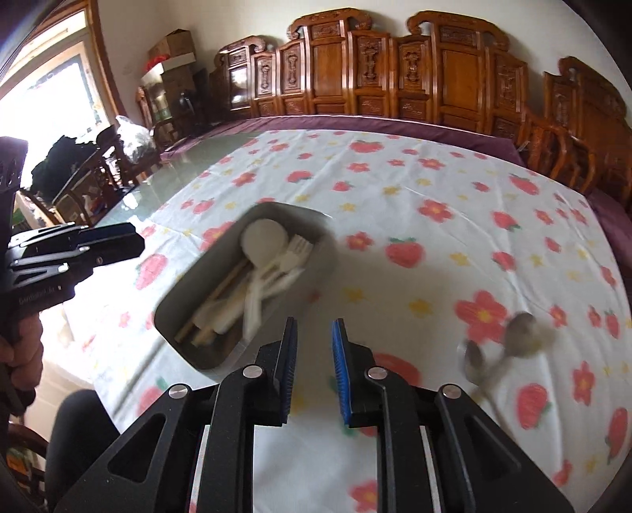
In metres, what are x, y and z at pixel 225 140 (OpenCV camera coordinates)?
(-0.326, -0.463, 0.765)

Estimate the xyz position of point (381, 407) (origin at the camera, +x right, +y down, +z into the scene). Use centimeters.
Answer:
(2.0, 4.2, 6.2)

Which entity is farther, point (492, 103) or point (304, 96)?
point (304, 96)

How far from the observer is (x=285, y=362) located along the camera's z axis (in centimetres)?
8.7

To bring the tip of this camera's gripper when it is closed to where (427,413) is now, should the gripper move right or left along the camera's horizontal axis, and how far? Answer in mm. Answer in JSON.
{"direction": "right", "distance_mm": 34}

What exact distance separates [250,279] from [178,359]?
0.431ft

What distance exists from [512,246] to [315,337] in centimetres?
30.0

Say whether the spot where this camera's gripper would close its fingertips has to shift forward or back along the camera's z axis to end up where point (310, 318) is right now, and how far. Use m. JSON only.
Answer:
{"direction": "forward", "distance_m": 0.119}

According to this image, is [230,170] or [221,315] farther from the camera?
[230,170]

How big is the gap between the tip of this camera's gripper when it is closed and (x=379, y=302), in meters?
0.136

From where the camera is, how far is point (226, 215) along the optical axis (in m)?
0.403

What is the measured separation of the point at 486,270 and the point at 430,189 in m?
0.184

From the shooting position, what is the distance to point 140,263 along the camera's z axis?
363 millimetres

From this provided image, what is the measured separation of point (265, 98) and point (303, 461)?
5.684 feet

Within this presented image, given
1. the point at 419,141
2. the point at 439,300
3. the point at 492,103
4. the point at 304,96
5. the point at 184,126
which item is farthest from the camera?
the point at 184,126

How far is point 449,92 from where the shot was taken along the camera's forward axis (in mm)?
797

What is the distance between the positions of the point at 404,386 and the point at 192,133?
1969mm

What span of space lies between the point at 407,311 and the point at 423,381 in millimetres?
75

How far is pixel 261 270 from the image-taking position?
278 millimetres

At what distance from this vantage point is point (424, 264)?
0.887 ft

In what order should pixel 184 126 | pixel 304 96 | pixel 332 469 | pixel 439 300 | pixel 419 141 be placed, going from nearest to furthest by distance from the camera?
pixel 332 469 → pixel 439 300 → pixel 419 141 → pixel 304 96 → pixel 184 126

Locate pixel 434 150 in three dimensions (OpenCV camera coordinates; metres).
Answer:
(0.282, -0.274, 0.477)

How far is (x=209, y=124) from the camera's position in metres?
1.545

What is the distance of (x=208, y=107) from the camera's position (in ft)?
4.952

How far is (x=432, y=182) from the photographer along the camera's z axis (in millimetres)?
383

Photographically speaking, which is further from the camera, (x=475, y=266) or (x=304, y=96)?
(x=304, y=96)

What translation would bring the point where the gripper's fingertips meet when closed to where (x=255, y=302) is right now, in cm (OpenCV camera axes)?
(-6.2, 0.0, 11.2)
